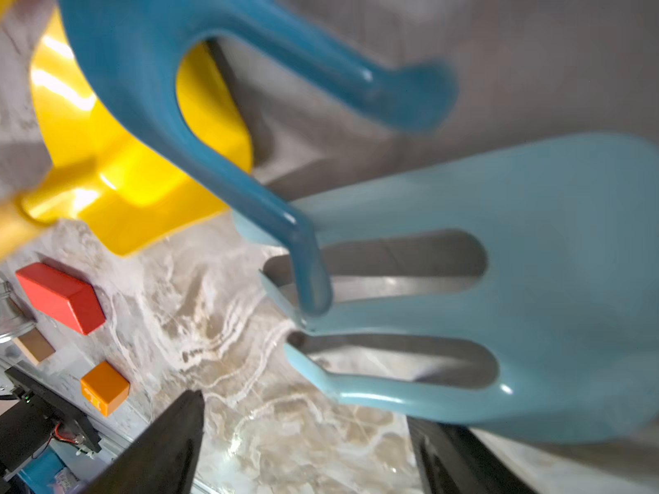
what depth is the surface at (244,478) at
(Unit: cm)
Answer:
I'd estimate 19.5 cm.
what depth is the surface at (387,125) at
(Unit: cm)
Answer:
I'd estimate 6.5 cm.
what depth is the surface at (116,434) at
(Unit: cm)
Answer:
I'd estimate 29.4 cm.
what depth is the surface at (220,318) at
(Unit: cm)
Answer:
I'd estimate 12.3 cm.
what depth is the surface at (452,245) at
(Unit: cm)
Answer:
I'd estimate 7.2 cm.
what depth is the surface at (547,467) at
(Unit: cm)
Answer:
I'd estimate 9.0 cm.
